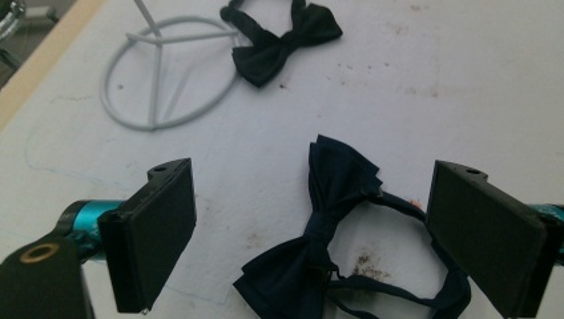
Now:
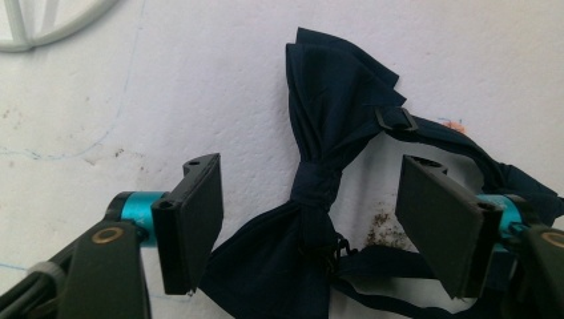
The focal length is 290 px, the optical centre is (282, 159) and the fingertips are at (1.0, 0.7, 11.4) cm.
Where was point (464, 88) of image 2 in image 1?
[421, 180]
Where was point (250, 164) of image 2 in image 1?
[279, 213]
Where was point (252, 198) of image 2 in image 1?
[277, 236]
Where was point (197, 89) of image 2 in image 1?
[251, 163]
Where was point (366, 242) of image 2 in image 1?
[352, 274]
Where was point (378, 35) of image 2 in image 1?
[367, 143]
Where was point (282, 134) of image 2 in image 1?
[302, 197]
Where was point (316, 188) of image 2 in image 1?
[320, 227]
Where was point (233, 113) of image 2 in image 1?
[272, 180]
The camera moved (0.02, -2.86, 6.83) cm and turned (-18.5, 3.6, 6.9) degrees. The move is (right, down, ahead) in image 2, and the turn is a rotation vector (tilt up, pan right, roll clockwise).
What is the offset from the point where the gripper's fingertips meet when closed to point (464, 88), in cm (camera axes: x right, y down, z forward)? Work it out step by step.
Match in image 1: (421, 180)
Lens distortion: small
Corrected for the turn = (421, 180) rotated by (18.5, -3.6, -6.9) degrees = (400, 69)
Disparity in x = 400 - 464 = -64 px
Pixels from centre = 400 - 282 = 118 px
Depth = (focal length * move right - pixels from centre * move ahead) / disparity = (290 * 0.02 - 118 * 6.83) / (-64) = (5.8 - 805.94) / (-64) = -800.14 / (-64) = 12.5 cm
Right of the camera ≈ 8.0 cm
Down from the camera ≈ -3.1 cm
From the fingertips = (right, down, depth) - fingertips = (8.0, -3.1, 12.5) - (1.0, 0.7, 11.4) = (7.0, -3.8, 1.1) cm
Between the fingers? no
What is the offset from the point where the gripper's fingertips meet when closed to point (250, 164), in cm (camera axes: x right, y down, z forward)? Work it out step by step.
Match in image 1: (279, 213)
Lens distortion: small
Corrected for the turn = (279, 213) rotated by (18.5, -3.6, -6.9) degrees = (262, 120)
Disparity in y = 120 - 164 = -44 px
Pixels from centre = 120 - 159 = -39 px
Depth = (focal length * move down - pixels from centre * move ahead) / disparity = (290 * (-2.86) - (-39) * 6.83) / (-44) = (-829.4 - (-266.37)) / (-44) = -563.03 / (-44) = 12.8 cm
Right of the camera = (x - centre x) * depth / focal length = (250 - 282) * 12.8 / 290 = -1.4 cm
Down from the camera = (y - centre y) * depth / focal length = (164 - 159) * 12.8 / 290 = 0.2 cm
From the fingertips = (right, down, depth) - fingertips = (-1.4, 0.2, 12.8) - (1.0, 0.7, 11.4) = (-2.4, -0.5, 1.4) cm
Between the fingers? no
